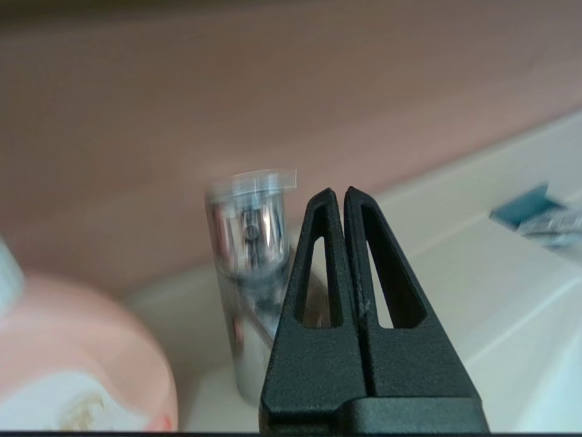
Operator: Which of pixel (116,141) and the pink pump bottle at (42,355) is the camera farther from? Reply in plain English.
Robot: I'd go with pixel (116,141).
Operator: Which of the faucet at (249,240) and pixel (486,288) is the camera farther from? Reply in plain English.
Robot: I'd go with pixel (486,288).
Operator: Which of pixel (152,34) and pixel (197,406) is the camera farther from? Reply in plain English.
Robot: I'd go with pixel (197,406).
Operator: Which of pixel (41,409) and pixel (21,229) is the camera farther from? Reply in plain English.
Robot: I'd go with pixel (21,229).
